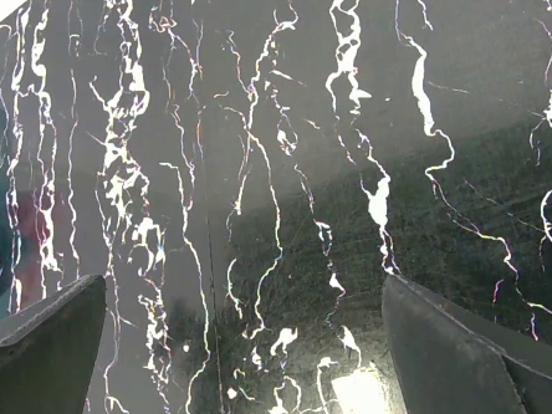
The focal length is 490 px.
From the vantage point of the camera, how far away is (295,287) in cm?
30.3

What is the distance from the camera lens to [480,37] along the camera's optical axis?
10.73 inches

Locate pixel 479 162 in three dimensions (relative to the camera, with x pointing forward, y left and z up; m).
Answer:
(0.260, -0.106, 0.023)

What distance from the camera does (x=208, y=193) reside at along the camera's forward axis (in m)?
0.35

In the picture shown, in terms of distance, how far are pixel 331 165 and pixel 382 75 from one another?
0.202 ft

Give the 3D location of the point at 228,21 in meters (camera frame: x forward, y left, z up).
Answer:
(0.375, 0.037, 0.141)

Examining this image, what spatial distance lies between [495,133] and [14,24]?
547 mm

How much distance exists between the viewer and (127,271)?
0.38 meters

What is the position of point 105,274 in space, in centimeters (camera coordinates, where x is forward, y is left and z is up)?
(39.7, 14.3, -5.6)

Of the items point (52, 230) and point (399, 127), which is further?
point (52, 230)

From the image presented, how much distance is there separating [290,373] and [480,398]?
0.22 meters

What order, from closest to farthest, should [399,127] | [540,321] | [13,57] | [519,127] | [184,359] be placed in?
[540,321] < [519,127] < [399,127] < [184,359] < [13,57]

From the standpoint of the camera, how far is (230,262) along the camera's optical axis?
0.33 metres

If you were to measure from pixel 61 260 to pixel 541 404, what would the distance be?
431 millimetres

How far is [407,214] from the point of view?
27.5 cm

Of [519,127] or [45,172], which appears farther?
[45,172]

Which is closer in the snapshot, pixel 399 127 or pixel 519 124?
pixel 519 124

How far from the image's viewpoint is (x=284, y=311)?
30.4cm

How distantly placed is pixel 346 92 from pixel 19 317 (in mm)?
247

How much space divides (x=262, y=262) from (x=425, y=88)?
0.472 feet

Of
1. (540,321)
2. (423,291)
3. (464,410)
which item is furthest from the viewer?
(540,321)

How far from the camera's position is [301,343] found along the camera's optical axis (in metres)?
0.29

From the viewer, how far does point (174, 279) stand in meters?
0.36
